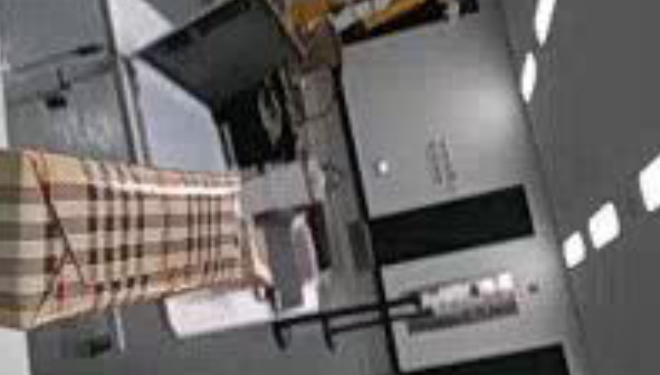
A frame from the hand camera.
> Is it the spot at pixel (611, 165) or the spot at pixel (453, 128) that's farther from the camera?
The spot at pixel (453, 128)
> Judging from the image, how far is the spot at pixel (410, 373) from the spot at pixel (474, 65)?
405 centimetres
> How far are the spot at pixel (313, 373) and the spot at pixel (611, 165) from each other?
325 centimetres
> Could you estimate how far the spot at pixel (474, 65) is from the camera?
941 centimetres
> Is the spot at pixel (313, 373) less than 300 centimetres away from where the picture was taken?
No
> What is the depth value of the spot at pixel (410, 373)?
949 centimetres
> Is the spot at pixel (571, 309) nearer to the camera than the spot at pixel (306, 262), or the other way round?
The spot at pixel (306, 262)
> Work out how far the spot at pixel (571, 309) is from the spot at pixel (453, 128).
272 centimetres
